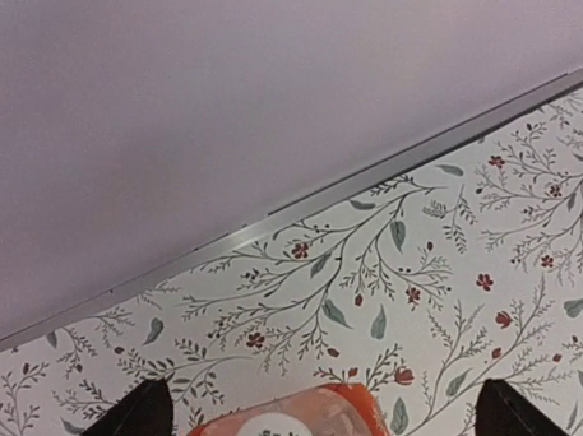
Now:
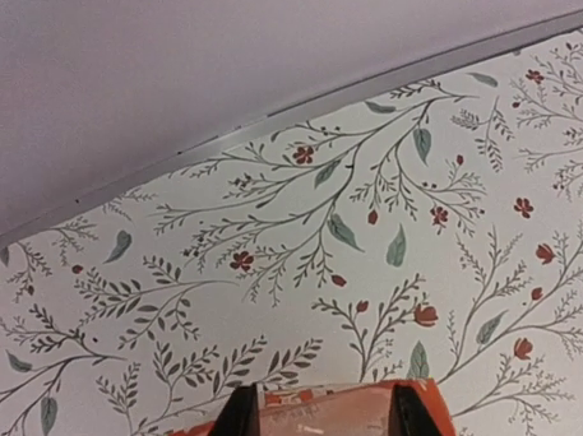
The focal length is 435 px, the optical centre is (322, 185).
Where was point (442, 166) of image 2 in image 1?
[414, 252]
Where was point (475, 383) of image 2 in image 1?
[446, 427]
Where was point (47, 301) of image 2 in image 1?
[95, 377]
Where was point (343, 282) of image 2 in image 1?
[337, 353]
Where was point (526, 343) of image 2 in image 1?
hidden
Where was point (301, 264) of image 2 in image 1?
[303, 341]
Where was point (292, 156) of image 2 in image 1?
[291, 252]
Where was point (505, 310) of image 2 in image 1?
[470, 368]
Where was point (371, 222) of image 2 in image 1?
[357, 304]
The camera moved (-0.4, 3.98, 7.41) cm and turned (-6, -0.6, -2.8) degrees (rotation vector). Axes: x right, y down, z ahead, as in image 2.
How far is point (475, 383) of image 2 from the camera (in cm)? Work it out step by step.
In image 1: (446, 427)
Lens distortion: too large to triangulate
Depth ~ 25.1 cm
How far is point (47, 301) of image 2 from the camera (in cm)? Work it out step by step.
In image 1: (95, 377)
Lens distortion: too large to triangulate
Depth ~ 26.8 cm
